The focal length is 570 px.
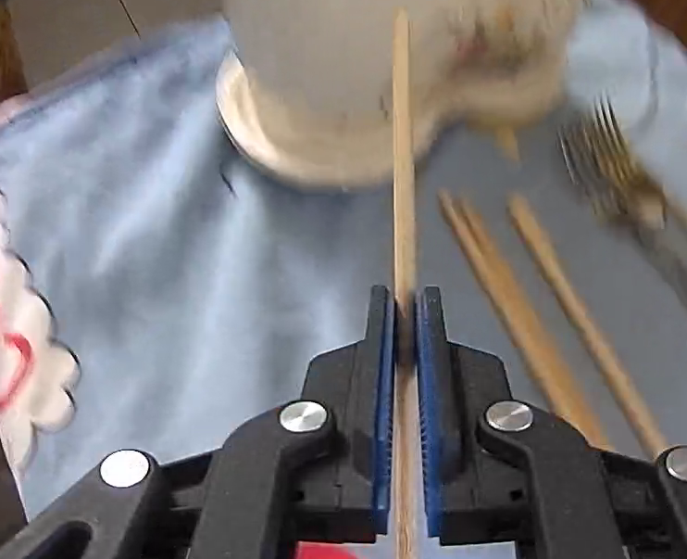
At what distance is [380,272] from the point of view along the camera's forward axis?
23.2 centimetres

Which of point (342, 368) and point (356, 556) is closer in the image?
point (342, 368)

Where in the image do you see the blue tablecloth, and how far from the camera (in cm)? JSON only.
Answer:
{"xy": [186, 230], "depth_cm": 22.8}

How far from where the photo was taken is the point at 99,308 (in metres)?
0.21

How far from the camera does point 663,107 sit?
1.002 ft

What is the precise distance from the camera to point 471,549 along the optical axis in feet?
0.59

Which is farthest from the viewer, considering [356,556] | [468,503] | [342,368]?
[356,556]

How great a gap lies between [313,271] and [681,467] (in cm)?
17.4

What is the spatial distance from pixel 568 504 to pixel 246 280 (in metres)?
0.17

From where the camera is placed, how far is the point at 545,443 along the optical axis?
0.253 feet

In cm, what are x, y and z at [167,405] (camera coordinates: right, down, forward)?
(-6.3, 4.7, 19.5)

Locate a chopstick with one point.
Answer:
(404, 137)

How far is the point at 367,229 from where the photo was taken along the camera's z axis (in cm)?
24.1

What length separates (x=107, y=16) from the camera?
1.10 m

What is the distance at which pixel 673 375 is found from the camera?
0.22 meters

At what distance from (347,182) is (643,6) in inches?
22.56

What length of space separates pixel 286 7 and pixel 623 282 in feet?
0.62

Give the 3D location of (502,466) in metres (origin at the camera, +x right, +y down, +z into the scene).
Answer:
(0.022, 0.028, 0.079)

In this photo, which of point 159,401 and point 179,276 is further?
point 179,276
